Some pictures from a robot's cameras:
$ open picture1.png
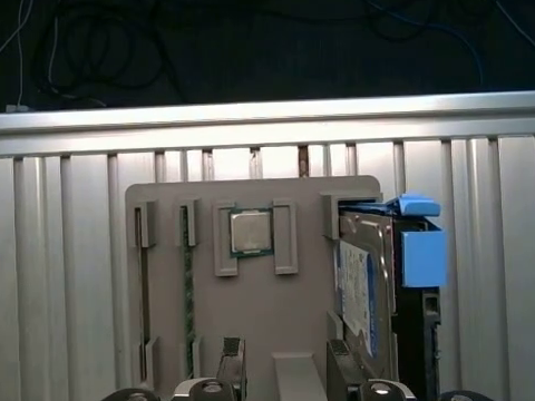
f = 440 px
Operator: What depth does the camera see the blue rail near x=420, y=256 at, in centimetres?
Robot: 20.8 centimeters
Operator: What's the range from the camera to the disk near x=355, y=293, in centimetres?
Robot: 28.5 centimeters
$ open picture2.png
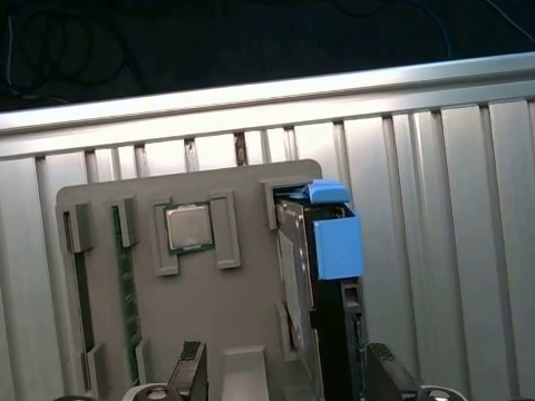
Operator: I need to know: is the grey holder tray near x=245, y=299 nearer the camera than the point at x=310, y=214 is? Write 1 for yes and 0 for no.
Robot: 0
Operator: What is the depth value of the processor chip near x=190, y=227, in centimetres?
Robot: 33.2 centimeters
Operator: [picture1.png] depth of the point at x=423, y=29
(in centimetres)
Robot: 119.5 centimeters
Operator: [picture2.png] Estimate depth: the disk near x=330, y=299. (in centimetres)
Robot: 19.8 centimeters
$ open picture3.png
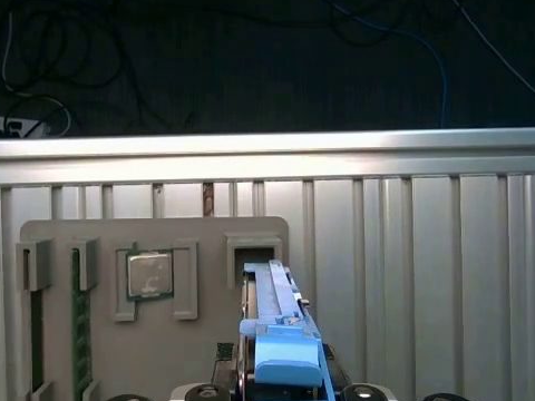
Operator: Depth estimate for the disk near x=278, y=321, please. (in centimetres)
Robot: 14.3 centimeters
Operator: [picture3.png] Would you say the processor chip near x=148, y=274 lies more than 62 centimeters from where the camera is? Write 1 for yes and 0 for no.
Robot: 0
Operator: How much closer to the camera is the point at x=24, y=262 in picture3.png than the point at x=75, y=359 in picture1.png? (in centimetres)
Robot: 5.3 centimeters
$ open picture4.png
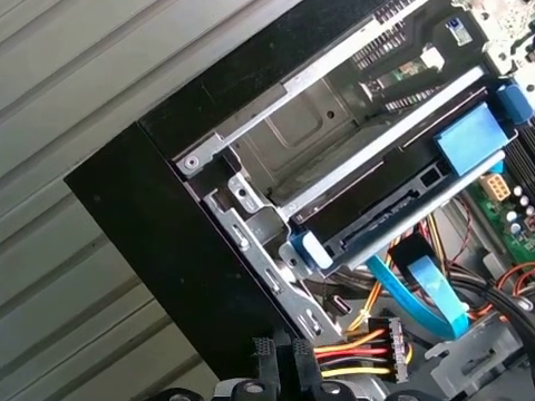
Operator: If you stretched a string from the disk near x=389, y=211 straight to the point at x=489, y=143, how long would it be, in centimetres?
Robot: 5.2 centimeters
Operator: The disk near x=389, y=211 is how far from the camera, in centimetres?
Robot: 19.4 centimeters
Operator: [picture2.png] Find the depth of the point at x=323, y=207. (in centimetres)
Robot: 19.7 centimeters
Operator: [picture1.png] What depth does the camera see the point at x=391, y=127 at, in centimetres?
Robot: 36.9 centimeters
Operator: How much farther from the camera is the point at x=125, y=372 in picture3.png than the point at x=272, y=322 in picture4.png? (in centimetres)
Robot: 16.7 centimeters
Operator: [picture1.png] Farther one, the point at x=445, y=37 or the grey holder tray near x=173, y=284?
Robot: The point at x=445, y=37
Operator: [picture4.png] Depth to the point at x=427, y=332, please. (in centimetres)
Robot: 35.5 centimeters
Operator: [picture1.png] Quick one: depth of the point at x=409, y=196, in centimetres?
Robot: 21.2 centimeters
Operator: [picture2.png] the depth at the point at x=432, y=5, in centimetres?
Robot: 117.6 centimeters
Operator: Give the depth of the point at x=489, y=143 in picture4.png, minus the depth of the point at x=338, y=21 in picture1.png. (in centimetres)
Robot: -99.9 centimeters
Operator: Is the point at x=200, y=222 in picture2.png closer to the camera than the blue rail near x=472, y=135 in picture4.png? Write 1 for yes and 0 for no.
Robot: 0
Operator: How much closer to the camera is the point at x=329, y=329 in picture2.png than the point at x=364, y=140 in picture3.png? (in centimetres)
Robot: 15.4 centimeters
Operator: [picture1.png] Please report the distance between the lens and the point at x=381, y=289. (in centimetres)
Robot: 22.6 centimeters
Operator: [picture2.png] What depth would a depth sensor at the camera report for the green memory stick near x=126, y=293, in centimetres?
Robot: 32.0 centimeters
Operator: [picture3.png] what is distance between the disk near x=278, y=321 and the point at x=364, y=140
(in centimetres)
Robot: 23.9 centimeters
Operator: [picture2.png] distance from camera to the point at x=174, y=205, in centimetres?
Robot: 33.1 centimeters
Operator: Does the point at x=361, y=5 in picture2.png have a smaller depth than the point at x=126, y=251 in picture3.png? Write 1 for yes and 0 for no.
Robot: 0
